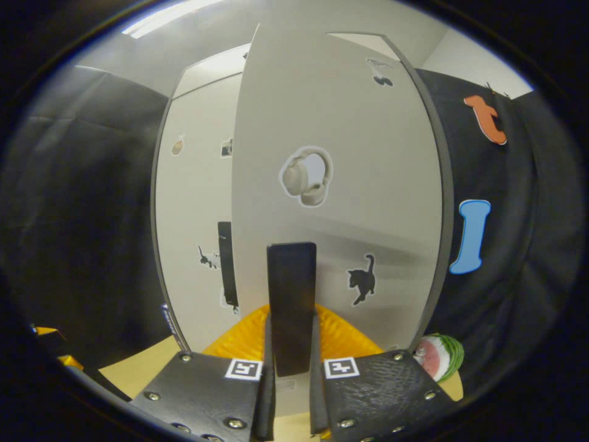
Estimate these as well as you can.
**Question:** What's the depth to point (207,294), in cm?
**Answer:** 32.9 centimetres

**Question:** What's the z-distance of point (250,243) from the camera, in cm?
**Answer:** 14.7 centimetres

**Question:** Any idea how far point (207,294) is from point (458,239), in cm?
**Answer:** 76.1 centimetres

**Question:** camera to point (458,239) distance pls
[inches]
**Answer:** 20.0 inches

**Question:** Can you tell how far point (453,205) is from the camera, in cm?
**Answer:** 19.7 centimetres

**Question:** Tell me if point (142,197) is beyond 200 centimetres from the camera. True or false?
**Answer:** false

